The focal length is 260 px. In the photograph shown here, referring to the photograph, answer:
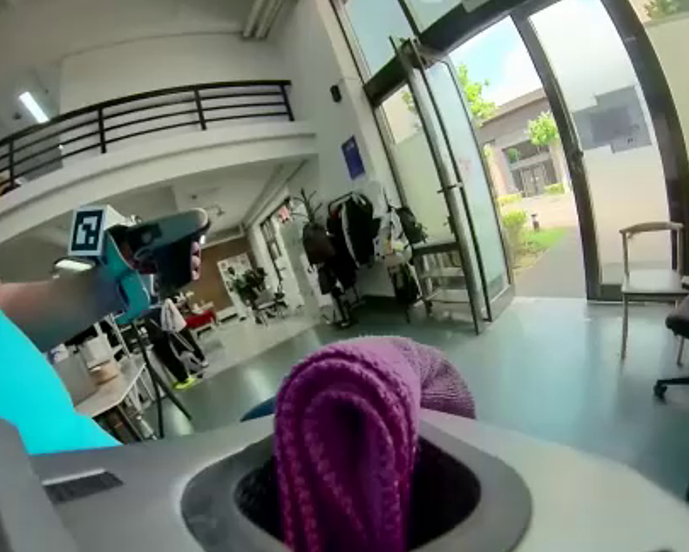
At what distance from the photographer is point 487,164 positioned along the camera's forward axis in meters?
1.978

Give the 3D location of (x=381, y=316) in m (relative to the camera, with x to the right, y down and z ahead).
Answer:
(0.455, 0.490, 3.075)

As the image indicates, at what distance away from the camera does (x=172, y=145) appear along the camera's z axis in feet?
8.069

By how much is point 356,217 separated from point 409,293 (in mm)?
1045

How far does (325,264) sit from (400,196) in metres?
1.174

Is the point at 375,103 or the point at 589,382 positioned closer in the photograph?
the point at 589,382

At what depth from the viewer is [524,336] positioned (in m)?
1.589

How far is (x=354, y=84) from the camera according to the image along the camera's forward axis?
257.9 cm

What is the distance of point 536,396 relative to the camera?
1058 mm

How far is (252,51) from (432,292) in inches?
170.49

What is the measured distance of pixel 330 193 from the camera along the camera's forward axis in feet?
11.437

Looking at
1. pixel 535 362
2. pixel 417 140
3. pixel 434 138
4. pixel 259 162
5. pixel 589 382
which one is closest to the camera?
pixel 589 382

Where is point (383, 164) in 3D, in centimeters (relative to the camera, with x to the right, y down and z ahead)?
(42.9, -126.0, 273.0)

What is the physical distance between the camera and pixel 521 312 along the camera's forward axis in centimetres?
191.7

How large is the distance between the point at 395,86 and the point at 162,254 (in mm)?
2943

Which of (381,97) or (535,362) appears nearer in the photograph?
(535,362)

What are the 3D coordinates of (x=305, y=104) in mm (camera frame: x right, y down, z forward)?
(-580, -2410, 3231)

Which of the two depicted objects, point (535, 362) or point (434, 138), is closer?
point (535, 362)

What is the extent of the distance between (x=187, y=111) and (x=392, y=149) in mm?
2643

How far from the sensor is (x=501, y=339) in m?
1.679

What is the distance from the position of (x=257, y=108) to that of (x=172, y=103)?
1144 millimetres

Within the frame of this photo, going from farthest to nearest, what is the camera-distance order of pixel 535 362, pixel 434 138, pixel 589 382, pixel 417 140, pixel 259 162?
pixel 259 162 → pixel 417 140 → pixel 434 138 → pixel 535 362 → pixel 589 382

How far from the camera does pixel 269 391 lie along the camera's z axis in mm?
2322
